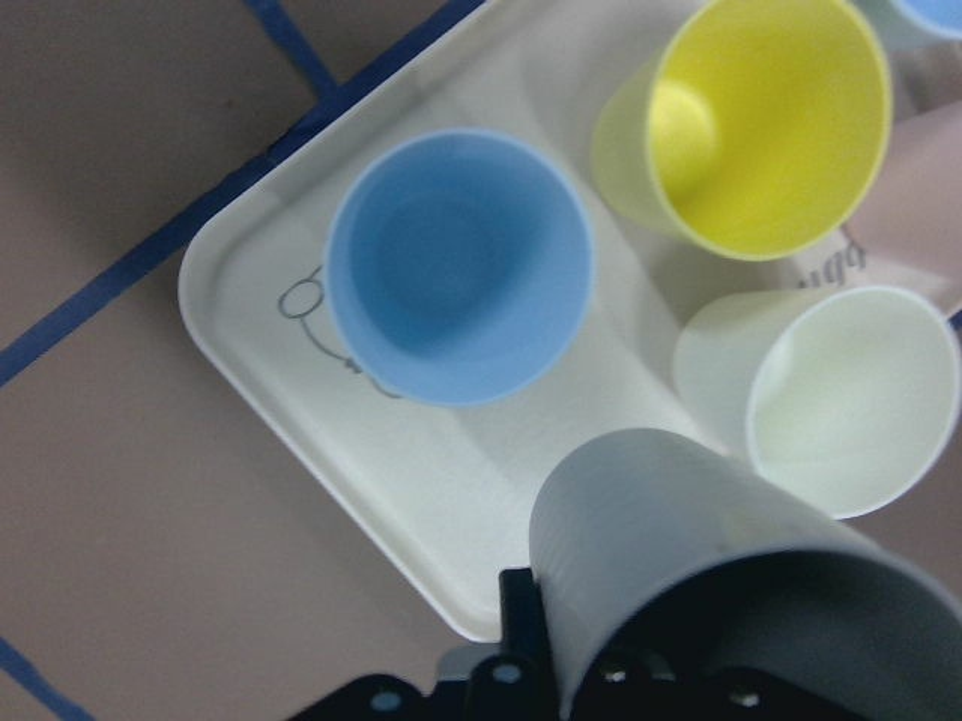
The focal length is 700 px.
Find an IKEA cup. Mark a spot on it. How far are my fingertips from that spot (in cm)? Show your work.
Where the fingertips would meet: at (538, 612), depth ≈ 16.0 cm
IKEA cup: at (740, 146), depth ≈ 28.1 cm
Forward = object depth − fingertip depth = 28.1 − 16.0 = 12.1 cm
Right of the fingertips ≈ 9.0 cm
Down from the fingertips ≈ -14.5 cm
Total distance = √(forward² + right² + down²) = √(12.1² + 9.0² + (-14.5)²) = 20.9 cm
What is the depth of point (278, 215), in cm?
27.1
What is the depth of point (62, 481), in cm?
27.6
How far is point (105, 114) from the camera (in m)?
0.259
